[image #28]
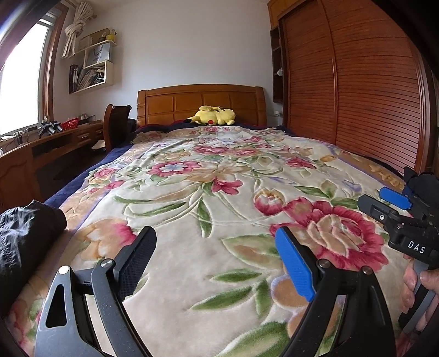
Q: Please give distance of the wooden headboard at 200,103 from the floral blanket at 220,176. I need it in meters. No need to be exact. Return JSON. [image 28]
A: {"estimate_m": 1.35}
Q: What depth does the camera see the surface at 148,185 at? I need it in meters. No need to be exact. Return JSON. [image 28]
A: {"estimate_m": 0.48}
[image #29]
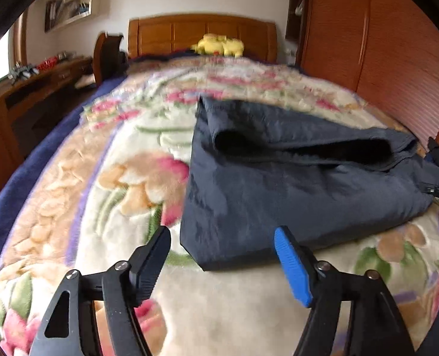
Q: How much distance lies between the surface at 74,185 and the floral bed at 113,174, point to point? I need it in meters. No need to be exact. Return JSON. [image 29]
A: {"estimate_m": 0.07}
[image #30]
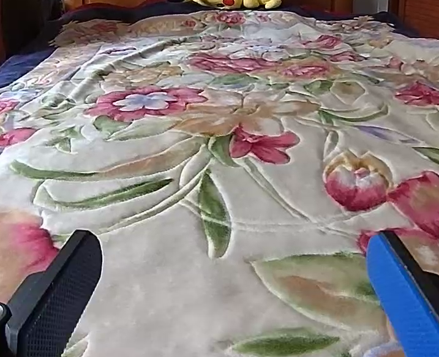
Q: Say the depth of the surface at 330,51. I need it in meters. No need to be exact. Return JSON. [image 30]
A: {"estimate_m": 0.96}
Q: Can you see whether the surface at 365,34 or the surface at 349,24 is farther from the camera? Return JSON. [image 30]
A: {"estimate": "surface at 349,24"}
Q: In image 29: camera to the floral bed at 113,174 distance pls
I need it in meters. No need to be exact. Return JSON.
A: {"estimate_m": 0.25}
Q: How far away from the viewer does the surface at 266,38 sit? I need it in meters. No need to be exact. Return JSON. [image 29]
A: {"estimate_m": 1.37}
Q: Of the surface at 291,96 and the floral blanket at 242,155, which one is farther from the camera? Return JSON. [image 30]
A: {"estimate": "surface at 291,96"}
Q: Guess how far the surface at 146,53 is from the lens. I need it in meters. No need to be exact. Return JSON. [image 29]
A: {"estimate_m": 1.25}
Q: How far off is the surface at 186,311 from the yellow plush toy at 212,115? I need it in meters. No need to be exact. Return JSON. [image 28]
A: {"estimate_m": 1.53}
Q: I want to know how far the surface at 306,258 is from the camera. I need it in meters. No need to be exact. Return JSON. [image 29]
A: {"estimate_m": 0.08}
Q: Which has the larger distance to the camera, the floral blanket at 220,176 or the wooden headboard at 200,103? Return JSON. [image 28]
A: {"estimate": "wooden headboard"}
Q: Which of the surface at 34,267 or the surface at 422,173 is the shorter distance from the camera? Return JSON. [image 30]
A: {"estimate": "surface at 34,267"}
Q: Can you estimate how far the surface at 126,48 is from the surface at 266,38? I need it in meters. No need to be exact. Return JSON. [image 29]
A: {"estimate_m": 1.30}
